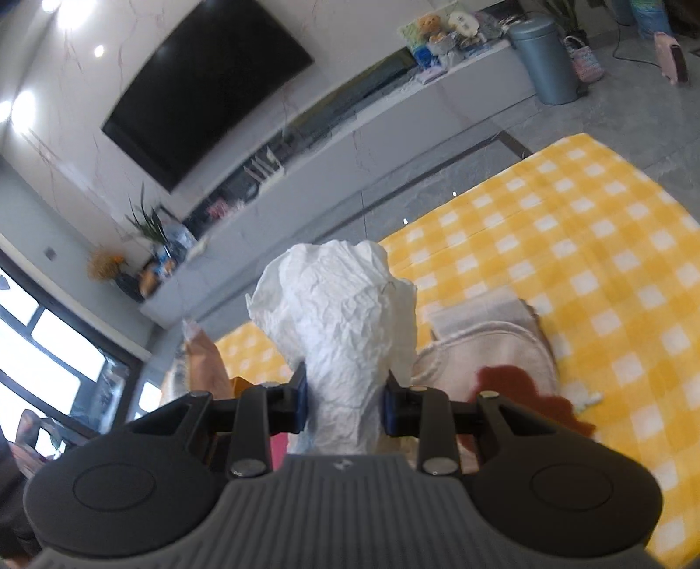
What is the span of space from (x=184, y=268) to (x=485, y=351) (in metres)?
2.14

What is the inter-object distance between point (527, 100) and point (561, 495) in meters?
1.78

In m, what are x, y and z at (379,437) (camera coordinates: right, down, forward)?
(0.011, 0.047, 0.102)

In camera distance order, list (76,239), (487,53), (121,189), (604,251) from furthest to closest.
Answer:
(76,239)
(121,189)
(487,53)
(604,251)

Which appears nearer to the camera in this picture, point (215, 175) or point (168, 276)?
point (215, 175)

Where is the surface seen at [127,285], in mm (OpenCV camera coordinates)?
(-1749, -76, 2215)

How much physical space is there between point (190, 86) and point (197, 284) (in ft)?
4.31

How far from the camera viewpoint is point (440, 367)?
29.1cm

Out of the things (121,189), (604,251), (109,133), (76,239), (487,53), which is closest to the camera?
(604,251)

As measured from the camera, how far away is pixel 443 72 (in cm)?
125.1

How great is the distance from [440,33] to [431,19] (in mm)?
91

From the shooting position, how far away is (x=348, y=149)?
150.8 cm

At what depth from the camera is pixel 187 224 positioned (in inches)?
81.84

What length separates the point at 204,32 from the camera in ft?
3.67

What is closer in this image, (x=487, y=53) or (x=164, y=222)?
(x=487, y=53)

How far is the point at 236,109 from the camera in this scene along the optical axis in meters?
1.46

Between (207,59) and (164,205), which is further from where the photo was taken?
(164,205)

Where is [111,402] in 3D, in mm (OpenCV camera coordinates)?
(-2241, 1031, 2443)

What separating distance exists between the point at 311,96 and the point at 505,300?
1663 millimetres

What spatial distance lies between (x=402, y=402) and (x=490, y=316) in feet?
0.72

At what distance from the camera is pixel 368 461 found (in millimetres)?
62

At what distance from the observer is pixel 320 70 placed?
1415 mm

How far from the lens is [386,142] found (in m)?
1.48
